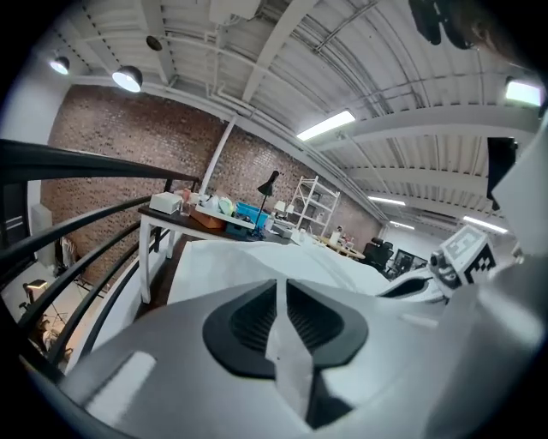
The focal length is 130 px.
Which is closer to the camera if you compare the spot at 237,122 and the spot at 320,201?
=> The spot at 237,122
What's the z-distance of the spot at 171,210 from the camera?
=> 0.65 metres
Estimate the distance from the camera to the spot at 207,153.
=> 2.40 metres
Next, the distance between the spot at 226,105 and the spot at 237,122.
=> 0.45 metres
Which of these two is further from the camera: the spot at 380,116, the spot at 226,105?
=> The spot at 226,105
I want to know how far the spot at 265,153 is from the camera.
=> 2.90 metres
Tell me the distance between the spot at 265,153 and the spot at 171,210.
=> 2.73 metres
